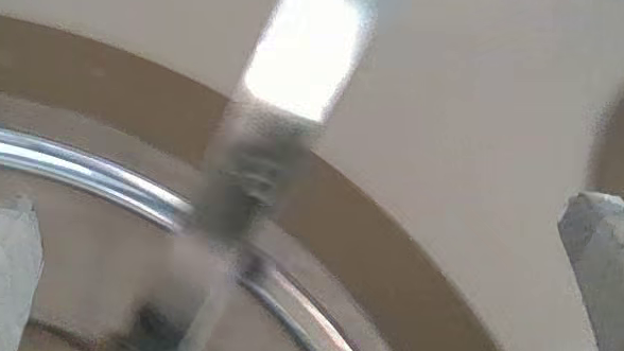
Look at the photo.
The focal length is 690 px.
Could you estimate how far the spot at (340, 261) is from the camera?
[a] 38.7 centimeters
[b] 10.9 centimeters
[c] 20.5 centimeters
c
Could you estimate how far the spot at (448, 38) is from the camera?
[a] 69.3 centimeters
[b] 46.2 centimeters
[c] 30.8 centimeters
c
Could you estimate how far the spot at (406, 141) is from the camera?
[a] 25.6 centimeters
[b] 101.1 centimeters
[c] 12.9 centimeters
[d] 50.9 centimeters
a
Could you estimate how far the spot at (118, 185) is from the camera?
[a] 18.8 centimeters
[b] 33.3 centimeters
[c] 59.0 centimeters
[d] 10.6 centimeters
a
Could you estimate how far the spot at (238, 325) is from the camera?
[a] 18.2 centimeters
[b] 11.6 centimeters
a
